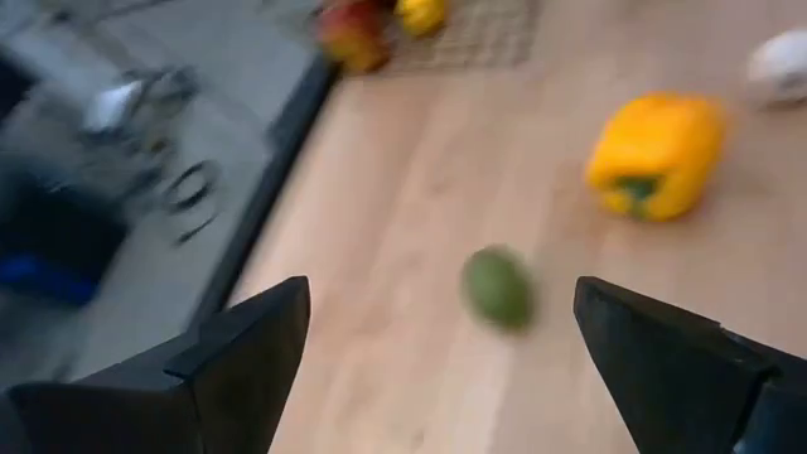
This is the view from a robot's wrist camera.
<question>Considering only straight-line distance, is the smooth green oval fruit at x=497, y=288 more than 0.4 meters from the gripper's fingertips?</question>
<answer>no</answer>
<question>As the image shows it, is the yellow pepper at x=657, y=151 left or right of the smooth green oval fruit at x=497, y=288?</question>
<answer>right</answer>
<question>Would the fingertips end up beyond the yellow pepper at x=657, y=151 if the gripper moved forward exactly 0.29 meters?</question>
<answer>yes</answer>
